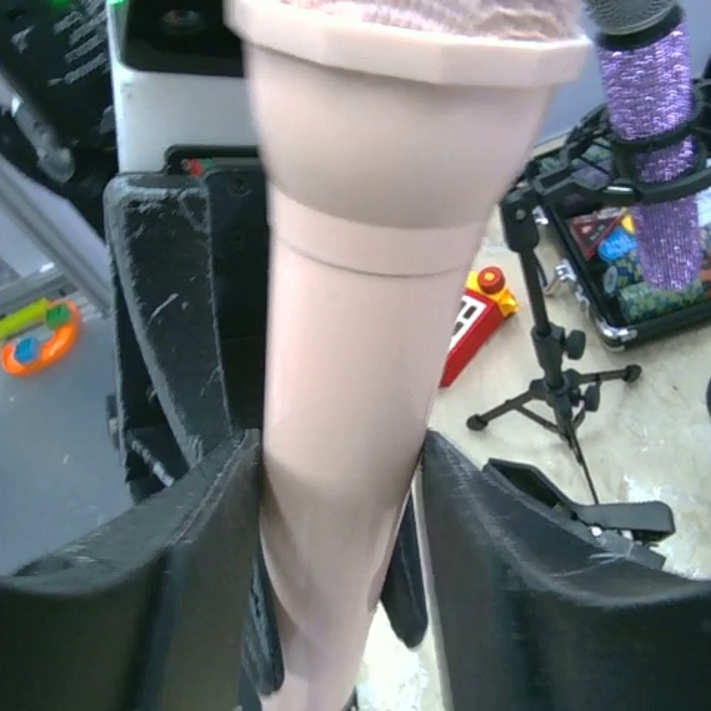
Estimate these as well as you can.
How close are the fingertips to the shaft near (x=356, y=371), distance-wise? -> 46 mm
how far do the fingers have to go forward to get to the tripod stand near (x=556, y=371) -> 250 mm
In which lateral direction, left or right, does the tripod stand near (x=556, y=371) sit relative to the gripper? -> right
